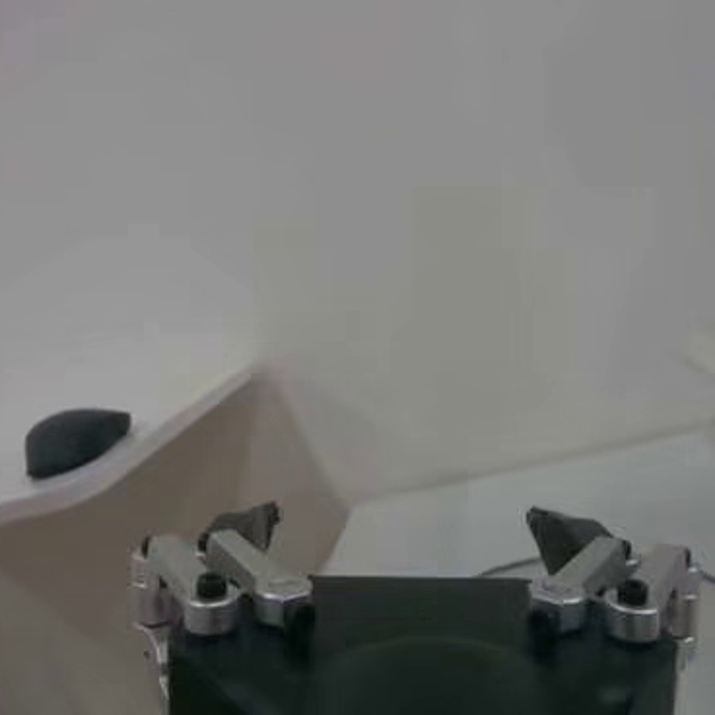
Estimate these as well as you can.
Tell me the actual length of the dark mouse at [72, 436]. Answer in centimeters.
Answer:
8.8 centimeters
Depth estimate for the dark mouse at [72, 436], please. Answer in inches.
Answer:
21.0 inches
